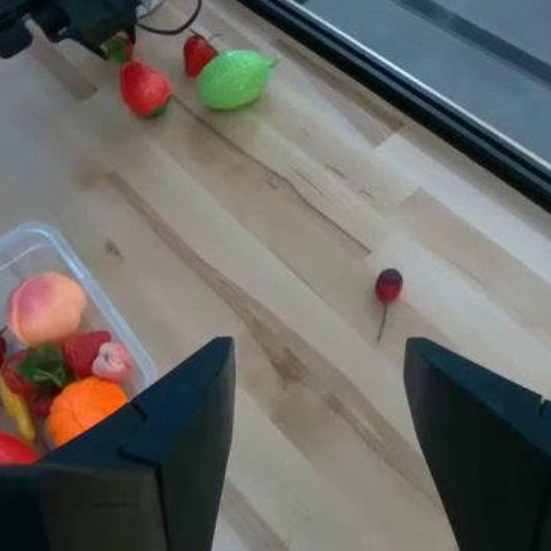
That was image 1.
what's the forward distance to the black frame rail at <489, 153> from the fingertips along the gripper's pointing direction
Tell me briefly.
Something like 32.9cm.
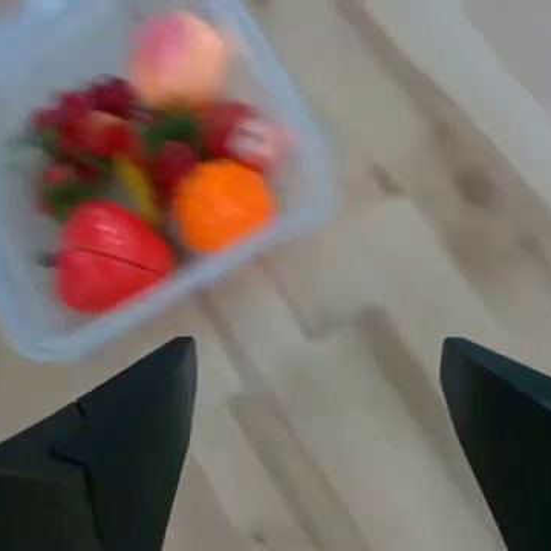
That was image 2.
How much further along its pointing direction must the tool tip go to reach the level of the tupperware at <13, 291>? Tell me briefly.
It's 12.1cm.
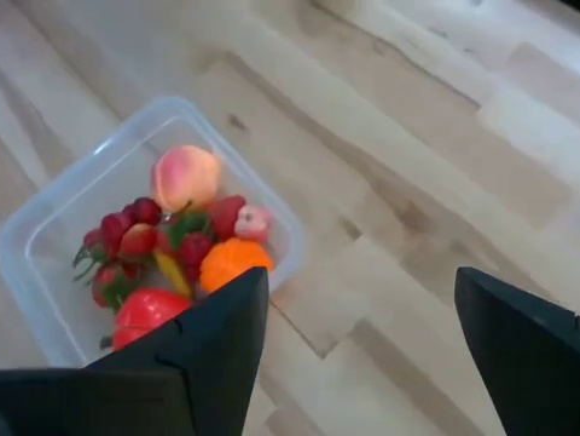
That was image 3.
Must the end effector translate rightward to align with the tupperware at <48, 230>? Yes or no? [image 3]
no
